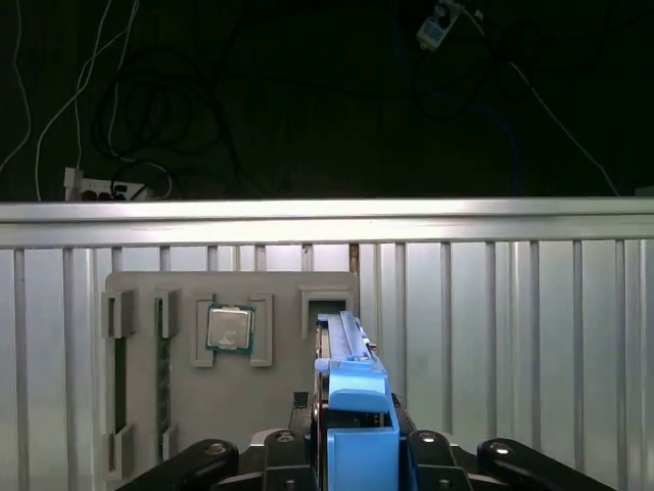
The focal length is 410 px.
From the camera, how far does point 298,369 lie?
332mm

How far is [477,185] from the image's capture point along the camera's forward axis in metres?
1.200

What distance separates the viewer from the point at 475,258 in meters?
0.349

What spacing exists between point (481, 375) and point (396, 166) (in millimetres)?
906

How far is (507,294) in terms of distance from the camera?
13.81 inches

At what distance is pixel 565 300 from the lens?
13.93 inches

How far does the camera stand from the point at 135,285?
1.065 ft

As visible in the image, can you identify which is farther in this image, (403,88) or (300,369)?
(403,88)

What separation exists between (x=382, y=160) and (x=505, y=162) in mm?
372

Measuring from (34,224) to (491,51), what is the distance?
126.0 centimetres

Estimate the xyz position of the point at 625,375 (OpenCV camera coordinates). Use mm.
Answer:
(266, 111, 356)

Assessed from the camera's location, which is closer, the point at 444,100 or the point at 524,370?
the point at 524,370

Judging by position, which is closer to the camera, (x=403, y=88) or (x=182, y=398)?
(x=182, y=398)

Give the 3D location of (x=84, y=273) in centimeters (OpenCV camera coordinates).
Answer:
(-20.1, 1.9, 33.3)

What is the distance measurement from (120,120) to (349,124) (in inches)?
25.76

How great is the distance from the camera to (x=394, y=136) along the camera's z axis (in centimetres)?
117.8

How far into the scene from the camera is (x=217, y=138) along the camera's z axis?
1148mm
